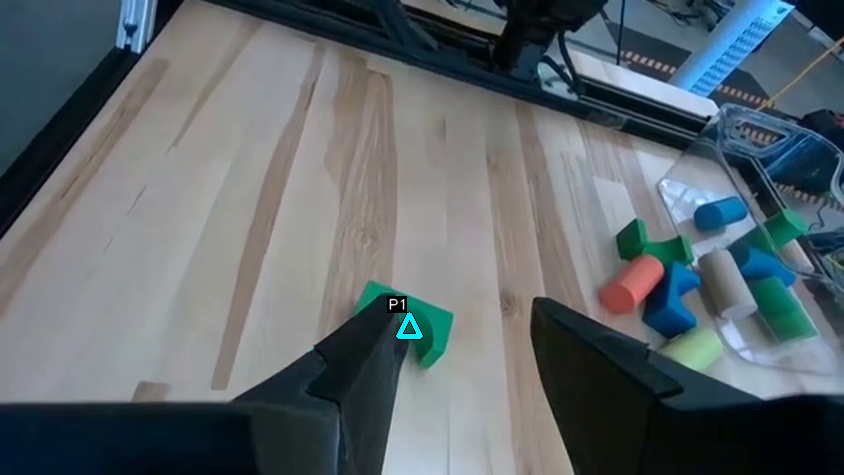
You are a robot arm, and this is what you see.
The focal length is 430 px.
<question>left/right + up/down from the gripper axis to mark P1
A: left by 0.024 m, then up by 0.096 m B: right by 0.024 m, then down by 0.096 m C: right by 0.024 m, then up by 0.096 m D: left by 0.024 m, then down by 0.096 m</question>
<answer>D: left by 0.024 m, then down by 0.096 m</answer>
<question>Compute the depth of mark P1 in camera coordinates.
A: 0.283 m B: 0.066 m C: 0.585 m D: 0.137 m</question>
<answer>A: 0.283 m</answer>
